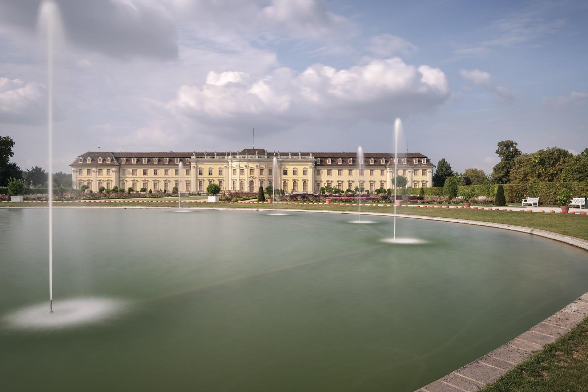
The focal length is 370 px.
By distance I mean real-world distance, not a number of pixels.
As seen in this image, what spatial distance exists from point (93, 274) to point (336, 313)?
5361mm

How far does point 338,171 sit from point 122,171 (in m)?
46.0

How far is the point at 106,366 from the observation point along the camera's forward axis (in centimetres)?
379

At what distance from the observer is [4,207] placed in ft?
103

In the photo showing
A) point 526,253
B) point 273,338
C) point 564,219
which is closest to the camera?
point 273,338

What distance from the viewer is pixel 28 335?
4619mm

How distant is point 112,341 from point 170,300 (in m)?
1.56

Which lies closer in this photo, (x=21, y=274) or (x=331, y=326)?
(x=331, y=326)

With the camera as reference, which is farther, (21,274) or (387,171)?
(387,171)

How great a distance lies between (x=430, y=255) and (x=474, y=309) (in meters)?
4.47

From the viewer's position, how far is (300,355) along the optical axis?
3947 mm

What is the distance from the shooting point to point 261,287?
666cm

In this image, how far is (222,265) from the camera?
28.2ft

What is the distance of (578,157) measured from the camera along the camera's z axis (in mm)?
42472

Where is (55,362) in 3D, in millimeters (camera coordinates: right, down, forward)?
(-2461, 1724, 3898)

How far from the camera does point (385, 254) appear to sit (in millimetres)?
9811

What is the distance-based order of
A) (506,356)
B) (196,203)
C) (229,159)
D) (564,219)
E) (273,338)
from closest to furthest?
(506,356), (273,338), (564,219), (196,203), (229,159)

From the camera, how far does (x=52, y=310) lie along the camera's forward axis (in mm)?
5549

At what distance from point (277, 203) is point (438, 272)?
96.7 ft

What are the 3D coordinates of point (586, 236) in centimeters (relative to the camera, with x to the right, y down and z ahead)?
(934, 130, 1153)

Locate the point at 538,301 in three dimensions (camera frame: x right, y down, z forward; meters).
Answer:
(3.86, 1.66, 5.69)

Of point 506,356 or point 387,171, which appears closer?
point 506,356

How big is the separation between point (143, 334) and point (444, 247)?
8973 mm
